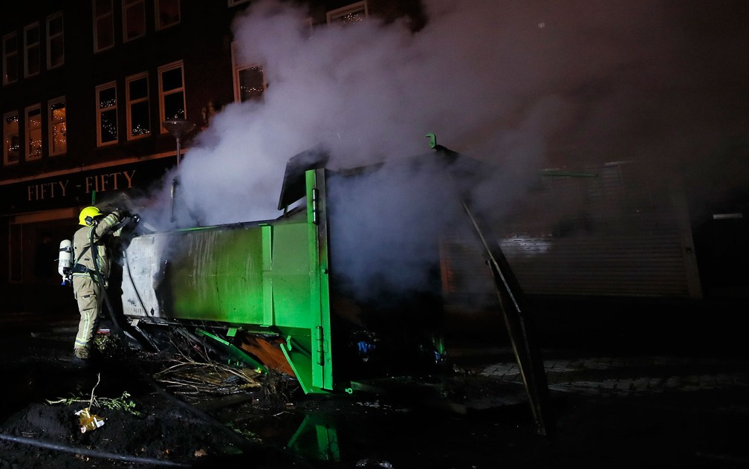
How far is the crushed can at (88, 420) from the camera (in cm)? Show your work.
Edge pixels: (79, 426), (103, 418)
Real size ≈ 18.7 cm
Apparent size = √((103 - 79)² + (426 - 418)²) = 25 px
Focal length ≈ 410 px
Distance = focal length × real size / apparent size = 410 × 18.7 / 25 = 306.7 cm
